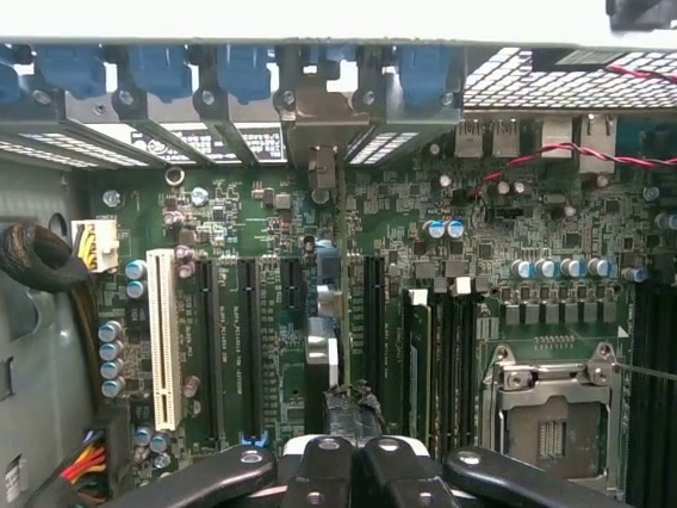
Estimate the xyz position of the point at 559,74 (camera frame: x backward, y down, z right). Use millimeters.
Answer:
(-153, -58, 71)

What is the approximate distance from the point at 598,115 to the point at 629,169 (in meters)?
0.05

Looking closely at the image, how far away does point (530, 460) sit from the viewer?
24.7cm

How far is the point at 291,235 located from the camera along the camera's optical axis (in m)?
0.23

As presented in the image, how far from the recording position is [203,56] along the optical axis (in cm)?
11.2

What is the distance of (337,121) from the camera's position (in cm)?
12.2

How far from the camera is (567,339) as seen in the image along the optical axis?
0.25 m

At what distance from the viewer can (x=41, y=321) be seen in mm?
179

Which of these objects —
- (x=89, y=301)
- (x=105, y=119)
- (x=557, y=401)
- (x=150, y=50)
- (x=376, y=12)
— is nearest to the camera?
(x=376, y=12)

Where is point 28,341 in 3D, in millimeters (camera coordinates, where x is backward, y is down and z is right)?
(-181, 35, -124)

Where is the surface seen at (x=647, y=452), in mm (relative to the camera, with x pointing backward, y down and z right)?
(-254, 108, 168)

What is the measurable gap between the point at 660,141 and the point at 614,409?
14.1cm

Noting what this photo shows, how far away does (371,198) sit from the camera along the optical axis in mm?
233

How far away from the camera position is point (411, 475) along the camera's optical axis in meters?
0.09

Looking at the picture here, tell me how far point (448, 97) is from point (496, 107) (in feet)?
0.29

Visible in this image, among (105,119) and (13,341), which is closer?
(105,119)

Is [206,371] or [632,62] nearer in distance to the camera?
[632,62]

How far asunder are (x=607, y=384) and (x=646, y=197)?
0.10 m

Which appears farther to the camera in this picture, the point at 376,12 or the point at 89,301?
the point at 89,301

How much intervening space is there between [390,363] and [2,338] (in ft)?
0.55

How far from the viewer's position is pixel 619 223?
0.24 m

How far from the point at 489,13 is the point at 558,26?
0.01 metres

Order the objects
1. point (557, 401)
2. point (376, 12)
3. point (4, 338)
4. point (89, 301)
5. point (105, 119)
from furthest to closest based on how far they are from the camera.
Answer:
point (557, 401) → point (89, 301) → point (4, 338) → point (105, 119) → point (376, 12)
